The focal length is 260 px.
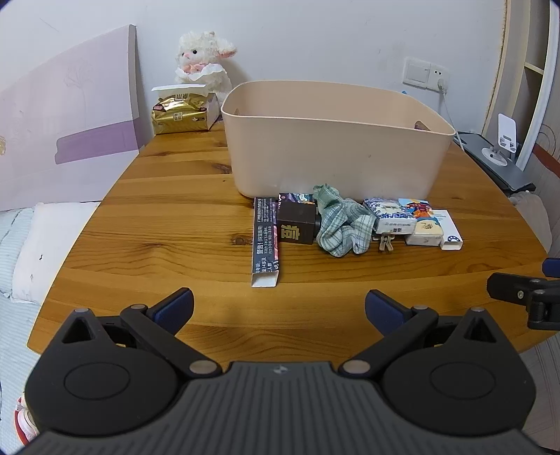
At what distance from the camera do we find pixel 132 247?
0.918ft

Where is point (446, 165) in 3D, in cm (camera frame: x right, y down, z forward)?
(33.6, -12.9, 44.6)

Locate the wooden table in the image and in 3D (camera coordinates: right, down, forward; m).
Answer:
(158, 224), at (-0.158, -0.005, 0.309)

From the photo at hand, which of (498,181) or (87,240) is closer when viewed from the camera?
(87,240)

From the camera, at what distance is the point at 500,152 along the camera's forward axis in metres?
0.60

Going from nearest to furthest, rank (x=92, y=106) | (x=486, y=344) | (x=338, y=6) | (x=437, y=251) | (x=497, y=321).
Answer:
(x=486, y=344), (x=497, y=321), (x=437, y=251), (x=338, y=6), (x=92, y=106)

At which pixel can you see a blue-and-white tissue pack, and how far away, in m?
(390, 215), 0.264 m

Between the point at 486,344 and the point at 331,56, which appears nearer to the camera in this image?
the point at 486,344

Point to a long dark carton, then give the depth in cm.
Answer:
[266, 242], 25.7 cm

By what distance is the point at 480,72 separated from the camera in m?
0.58

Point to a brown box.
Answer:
(296, 224)

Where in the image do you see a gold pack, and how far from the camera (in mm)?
(180, 114), 496 mm

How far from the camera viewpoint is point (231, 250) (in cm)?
28.0

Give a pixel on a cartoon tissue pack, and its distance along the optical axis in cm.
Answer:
[422,224], 28.0 cm

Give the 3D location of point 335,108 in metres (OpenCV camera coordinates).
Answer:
(0.096, -0.211, 0.422)

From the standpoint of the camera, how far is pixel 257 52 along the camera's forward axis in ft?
1.97

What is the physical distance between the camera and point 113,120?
59.8 centimetres

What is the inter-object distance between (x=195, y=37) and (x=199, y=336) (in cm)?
63.6

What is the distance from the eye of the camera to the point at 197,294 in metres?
0.24

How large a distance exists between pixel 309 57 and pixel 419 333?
74.4cm

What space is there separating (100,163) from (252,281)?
2.428 ft

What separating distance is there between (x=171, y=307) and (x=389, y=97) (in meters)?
0.47

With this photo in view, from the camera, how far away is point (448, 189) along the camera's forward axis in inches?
14.92
